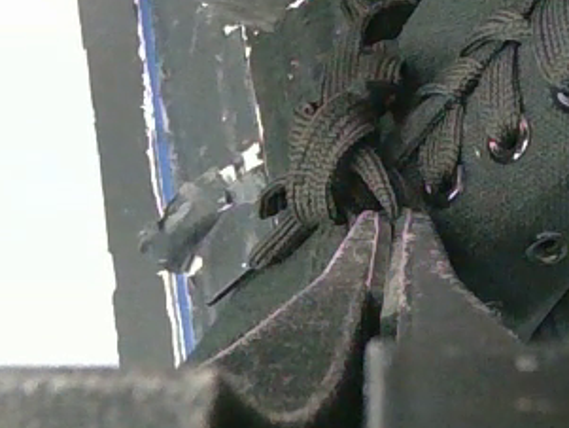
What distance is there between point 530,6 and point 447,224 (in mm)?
44

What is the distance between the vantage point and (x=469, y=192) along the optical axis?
0.485ft

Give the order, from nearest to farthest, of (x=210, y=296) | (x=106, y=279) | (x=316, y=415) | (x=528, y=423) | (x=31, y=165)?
1. (x=528, y=423)
2. (x=316, y=415)
3. (x=210, y=296)
4. (x=106, y=279)
5. (x=31, y=165)

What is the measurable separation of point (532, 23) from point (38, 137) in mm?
372

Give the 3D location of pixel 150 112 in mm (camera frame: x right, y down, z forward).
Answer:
(-56, -44, 364)

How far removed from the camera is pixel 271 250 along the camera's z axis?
18.5cm

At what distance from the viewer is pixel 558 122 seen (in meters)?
0.134

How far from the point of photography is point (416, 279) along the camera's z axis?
10.6 cm

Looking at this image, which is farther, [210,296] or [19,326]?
[19,326]

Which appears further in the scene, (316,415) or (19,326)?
(19,326)

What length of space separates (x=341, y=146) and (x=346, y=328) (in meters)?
0.072

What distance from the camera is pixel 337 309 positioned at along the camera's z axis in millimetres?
97

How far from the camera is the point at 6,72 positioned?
0.521 metres

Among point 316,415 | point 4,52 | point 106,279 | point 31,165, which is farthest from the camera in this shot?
point 4,52

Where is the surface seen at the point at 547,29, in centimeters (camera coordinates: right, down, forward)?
(4.6, -3.2, 13.6)

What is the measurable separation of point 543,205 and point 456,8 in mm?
58

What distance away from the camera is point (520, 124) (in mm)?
139

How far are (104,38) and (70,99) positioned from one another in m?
0.045

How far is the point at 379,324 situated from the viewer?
3.88 inches

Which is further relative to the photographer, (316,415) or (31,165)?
(31,165)

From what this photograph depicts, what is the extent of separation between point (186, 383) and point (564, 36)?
0.111 metres

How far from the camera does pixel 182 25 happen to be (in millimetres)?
350

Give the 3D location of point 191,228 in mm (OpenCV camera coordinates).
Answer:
(-33, 5, 325)
